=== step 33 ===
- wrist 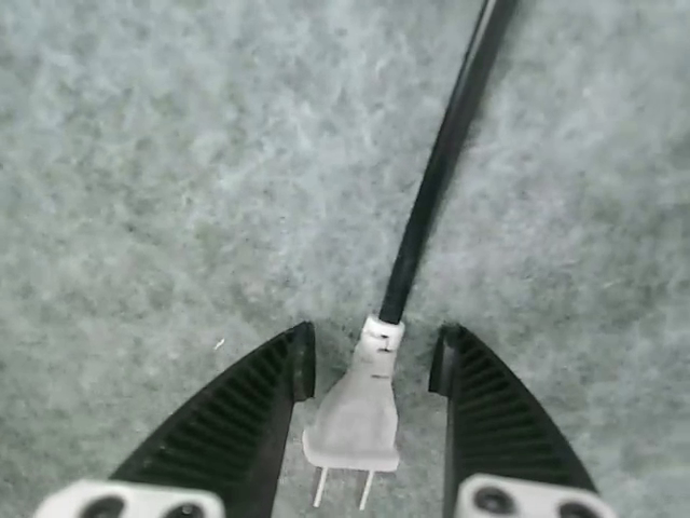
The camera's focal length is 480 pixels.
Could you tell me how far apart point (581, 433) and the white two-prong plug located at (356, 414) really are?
2.4 inches.
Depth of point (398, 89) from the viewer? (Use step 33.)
3.7 inches.
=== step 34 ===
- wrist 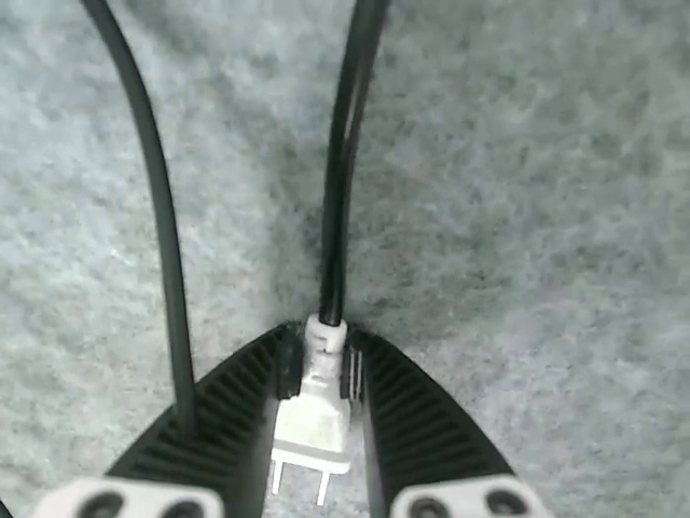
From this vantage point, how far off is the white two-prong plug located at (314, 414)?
4.6 inches.
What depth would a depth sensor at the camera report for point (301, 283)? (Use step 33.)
4.5 inches.
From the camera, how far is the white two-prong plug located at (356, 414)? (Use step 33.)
4.7 inches.
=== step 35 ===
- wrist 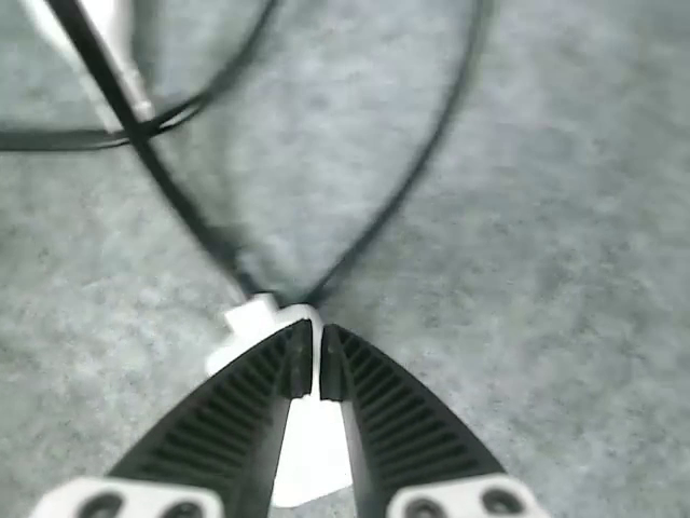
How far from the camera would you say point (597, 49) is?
4.7 inches.
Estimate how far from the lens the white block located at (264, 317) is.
5.5 inches.
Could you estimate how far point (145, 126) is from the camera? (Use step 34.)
3.2 inches.
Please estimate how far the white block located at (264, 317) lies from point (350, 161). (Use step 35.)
2.0 inches.
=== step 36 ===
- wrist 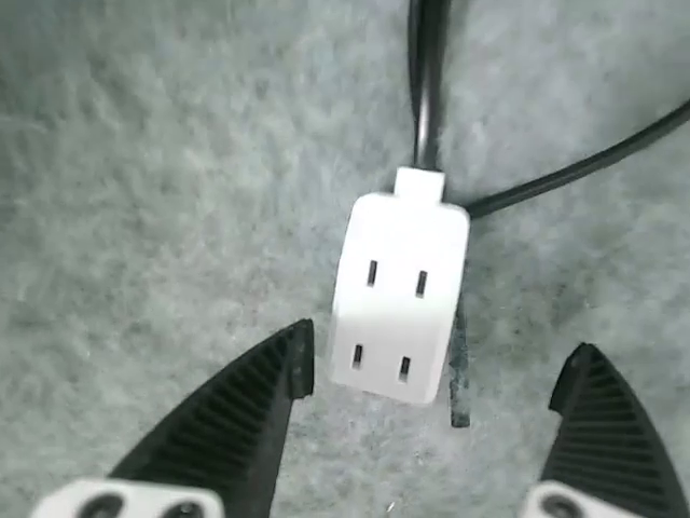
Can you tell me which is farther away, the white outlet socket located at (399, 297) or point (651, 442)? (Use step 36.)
The white outlet socket located at (399, 297).
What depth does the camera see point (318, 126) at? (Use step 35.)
4.9 inches.
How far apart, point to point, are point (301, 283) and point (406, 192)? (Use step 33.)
1.3 inches.
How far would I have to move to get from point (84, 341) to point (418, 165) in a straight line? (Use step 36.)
4.2 inches.
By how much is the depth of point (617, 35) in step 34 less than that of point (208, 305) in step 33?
1.4 inches.
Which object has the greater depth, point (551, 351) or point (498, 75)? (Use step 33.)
Point (551, 351).
